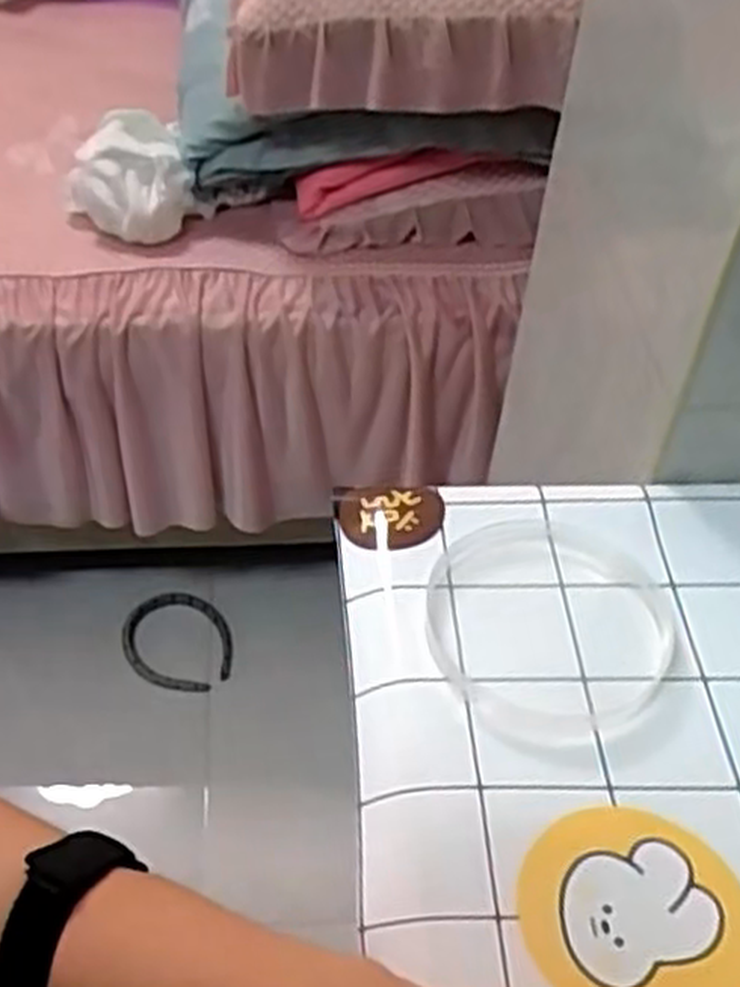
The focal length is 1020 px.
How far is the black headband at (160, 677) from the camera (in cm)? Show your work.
Edge pixels: (121, 642), (233, 642)
Actual size: about 14.2 cm
Size in pixels = 233 - 121 = 112 px
Distance from the camera = focal length * actual size / size in pixels = 1020 * 14.2 / 112 = 129.3 cm
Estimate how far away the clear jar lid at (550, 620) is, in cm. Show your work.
Edge pixels: (425, 630), (676, 630)
Actual size: about 10.6 cm
Size in pixels = 676 - 425 = 251 px
Distance from the camera = focal length * actual size / size in pixels = 1020 * 10.6 / 251 = 43.1 cm
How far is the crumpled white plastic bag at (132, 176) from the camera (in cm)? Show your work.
Edge pixels: (132, 109), (132, 244)
Actual size: about 13.8 cm
Size in pixels = 244 - 109 = 135 px
Distance from the camera = focal length * actual size / size in pixels = 1020 * 13.8 / 135 = 104.3 cm
